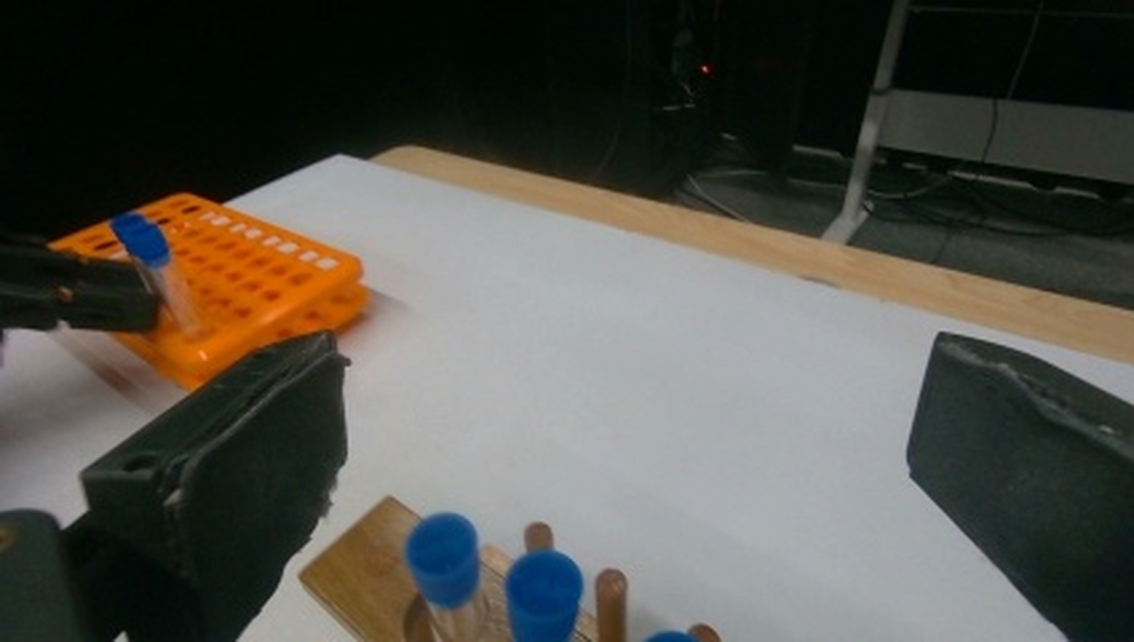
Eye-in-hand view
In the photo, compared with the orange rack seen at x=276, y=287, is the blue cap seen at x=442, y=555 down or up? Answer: down
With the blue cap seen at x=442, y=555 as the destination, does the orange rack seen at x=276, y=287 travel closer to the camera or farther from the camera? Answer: closer
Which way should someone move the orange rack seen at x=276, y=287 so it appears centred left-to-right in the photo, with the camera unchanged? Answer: right
